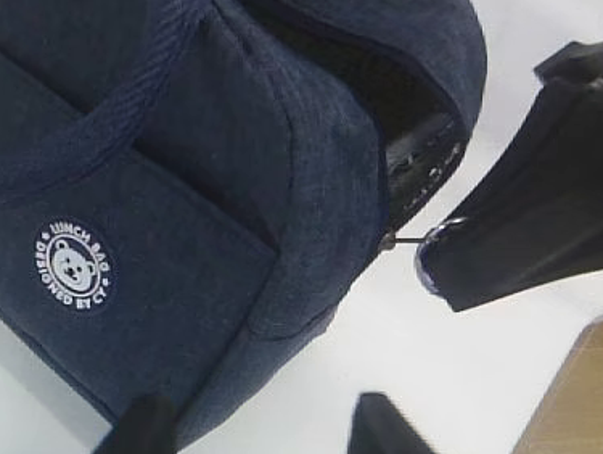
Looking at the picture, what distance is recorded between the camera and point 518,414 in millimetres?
393

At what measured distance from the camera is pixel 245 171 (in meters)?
0.20

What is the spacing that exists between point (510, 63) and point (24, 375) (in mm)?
355

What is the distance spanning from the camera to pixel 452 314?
0.41m

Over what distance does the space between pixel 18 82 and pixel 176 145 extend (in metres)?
0.05

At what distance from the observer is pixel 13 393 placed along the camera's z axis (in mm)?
335

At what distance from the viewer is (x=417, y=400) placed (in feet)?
1.25

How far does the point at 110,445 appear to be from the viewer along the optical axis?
96 mm

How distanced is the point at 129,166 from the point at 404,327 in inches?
8.77

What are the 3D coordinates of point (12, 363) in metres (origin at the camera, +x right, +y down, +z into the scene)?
(-0.128, 0.060, 0.342)

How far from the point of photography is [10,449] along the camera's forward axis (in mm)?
323

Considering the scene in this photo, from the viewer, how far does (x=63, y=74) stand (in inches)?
8.27

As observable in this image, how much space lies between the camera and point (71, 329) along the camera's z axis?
0.844 feet

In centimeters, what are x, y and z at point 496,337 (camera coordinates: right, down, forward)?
(9.9, 5.6, 41.3)

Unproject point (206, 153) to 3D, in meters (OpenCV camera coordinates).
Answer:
(-0.024, -0.019, 0.201)

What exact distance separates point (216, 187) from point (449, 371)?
0.750 feet
